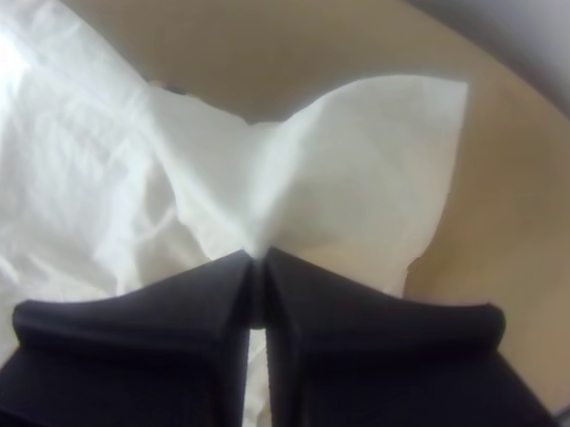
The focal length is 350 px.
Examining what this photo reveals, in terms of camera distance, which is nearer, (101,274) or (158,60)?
(101,274)

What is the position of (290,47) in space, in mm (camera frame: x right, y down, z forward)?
(6, -154, 296)

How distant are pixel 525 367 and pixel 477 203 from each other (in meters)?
0.18

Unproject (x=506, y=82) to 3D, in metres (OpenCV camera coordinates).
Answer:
(0.247, -0.132, 0.303)

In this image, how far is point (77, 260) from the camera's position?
0.811 ft

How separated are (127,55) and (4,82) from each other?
16.0 cm

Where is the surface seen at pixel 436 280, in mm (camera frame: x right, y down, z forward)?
(126, 59, 265)

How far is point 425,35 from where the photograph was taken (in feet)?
1.01

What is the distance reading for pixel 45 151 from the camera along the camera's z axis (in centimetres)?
26.4

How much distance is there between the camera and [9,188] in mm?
253

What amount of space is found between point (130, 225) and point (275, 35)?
21.7cm

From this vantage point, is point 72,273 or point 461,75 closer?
point 72,273

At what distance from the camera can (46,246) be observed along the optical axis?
0.799ft

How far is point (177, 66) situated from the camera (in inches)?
11.32

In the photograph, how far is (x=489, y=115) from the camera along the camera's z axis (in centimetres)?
29.4

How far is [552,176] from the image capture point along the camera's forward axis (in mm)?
287

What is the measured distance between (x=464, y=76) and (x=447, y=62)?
23 mm

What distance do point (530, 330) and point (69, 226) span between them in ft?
1.42

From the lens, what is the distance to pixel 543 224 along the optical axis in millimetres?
277

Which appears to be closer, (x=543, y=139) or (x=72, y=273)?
(x=72, y=273)

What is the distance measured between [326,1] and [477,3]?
0.31 meters
